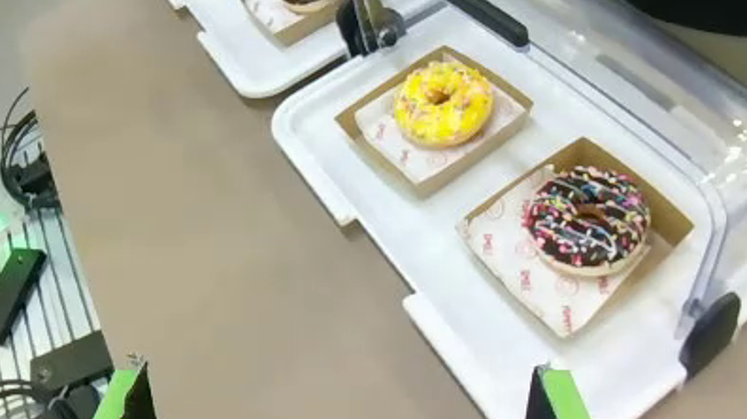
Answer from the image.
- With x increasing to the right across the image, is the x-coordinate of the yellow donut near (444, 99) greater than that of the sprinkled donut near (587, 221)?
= no
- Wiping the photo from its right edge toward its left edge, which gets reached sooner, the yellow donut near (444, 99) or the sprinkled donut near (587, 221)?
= the sprinkled donut
